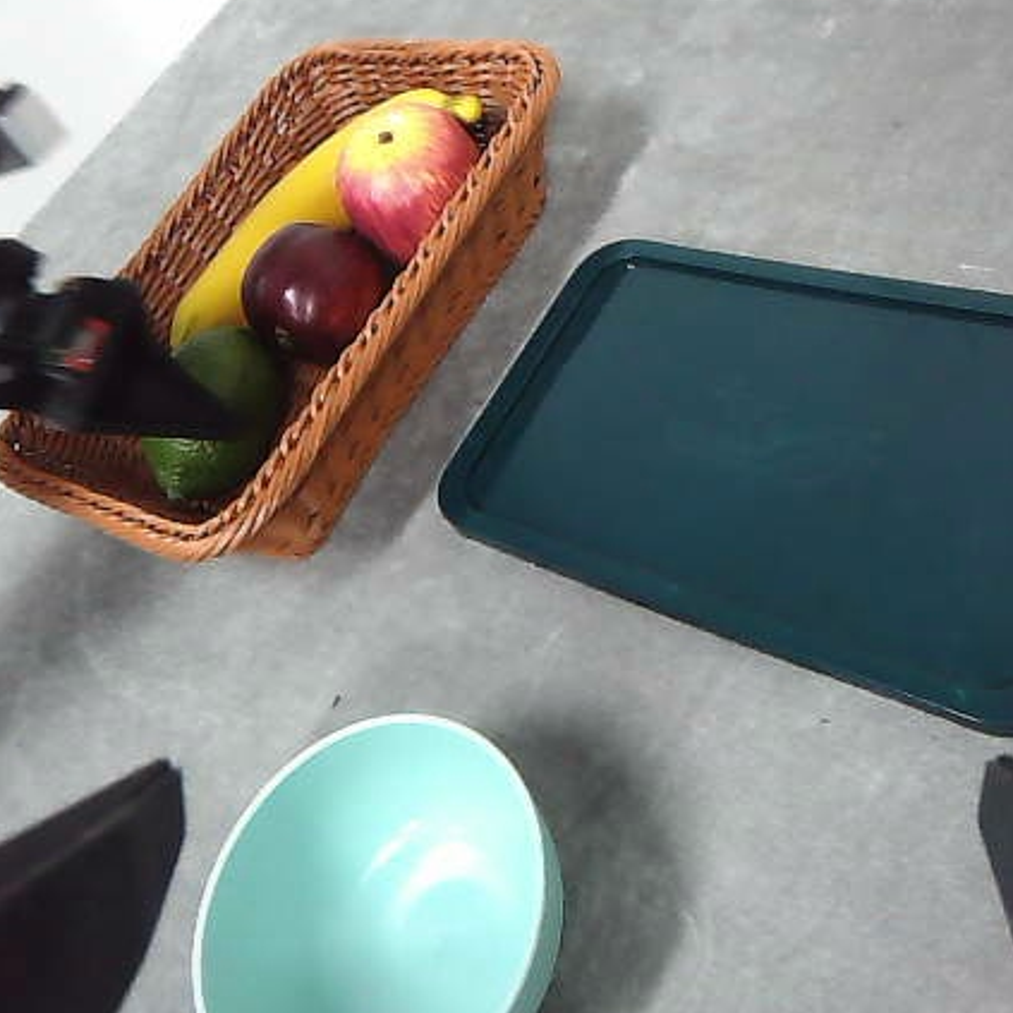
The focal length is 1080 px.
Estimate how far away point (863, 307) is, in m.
0.43
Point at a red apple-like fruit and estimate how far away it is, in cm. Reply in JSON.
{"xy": [405, 171], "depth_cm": 48.7}
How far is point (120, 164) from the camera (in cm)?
75.1
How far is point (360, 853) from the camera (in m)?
0.38
